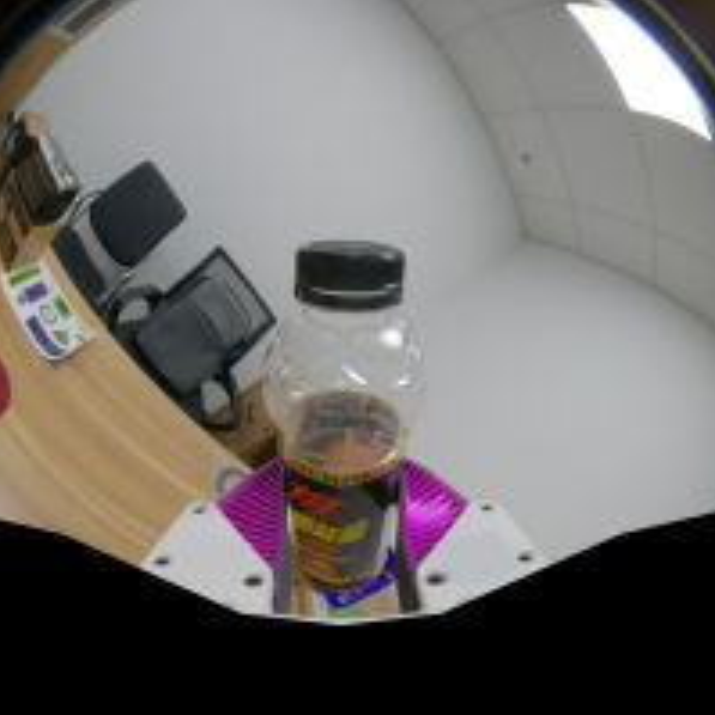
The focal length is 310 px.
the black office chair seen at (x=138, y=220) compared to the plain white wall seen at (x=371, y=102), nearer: the black office chair
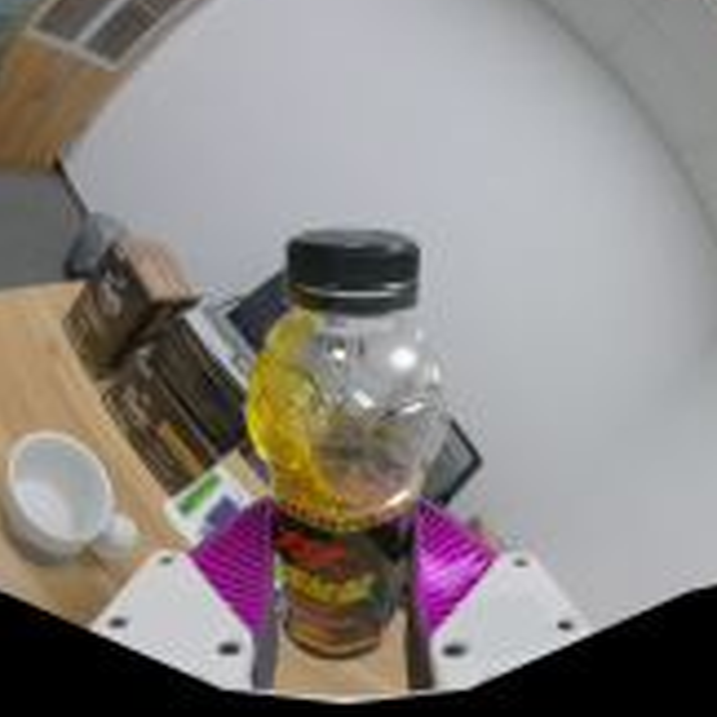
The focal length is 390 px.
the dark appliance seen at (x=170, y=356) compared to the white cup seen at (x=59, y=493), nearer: the white cup
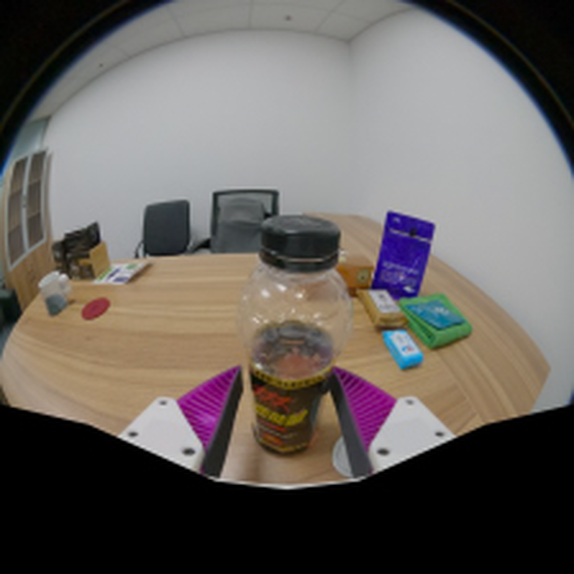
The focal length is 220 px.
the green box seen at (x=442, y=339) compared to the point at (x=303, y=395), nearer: the point at (x=303, y=395)
